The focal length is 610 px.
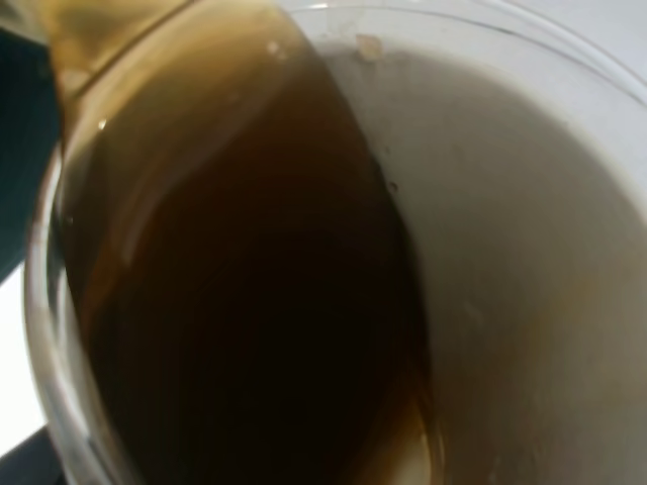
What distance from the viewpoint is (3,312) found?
18.8 centimetres

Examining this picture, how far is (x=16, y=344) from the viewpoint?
0.194 metres

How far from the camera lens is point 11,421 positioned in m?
0.198
